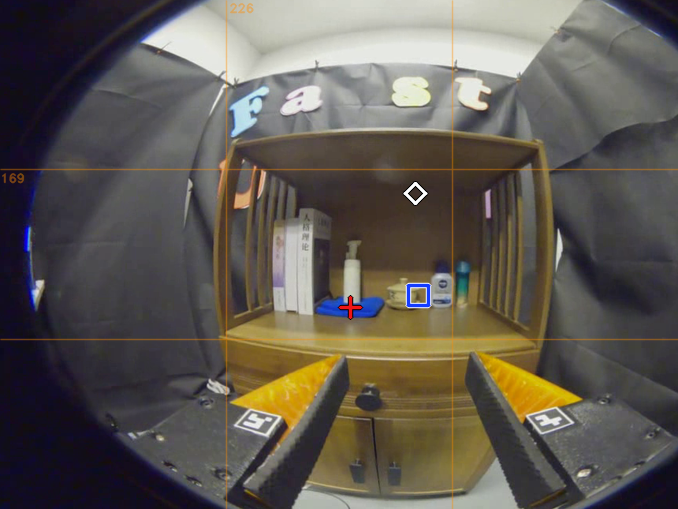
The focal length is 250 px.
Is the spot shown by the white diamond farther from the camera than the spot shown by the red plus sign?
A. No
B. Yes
B

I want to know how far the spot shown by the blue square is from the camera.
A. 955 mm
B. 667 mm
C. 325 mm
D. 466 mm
B

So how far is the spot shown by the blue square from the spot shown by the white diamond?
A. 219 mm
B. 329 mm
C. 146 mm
B

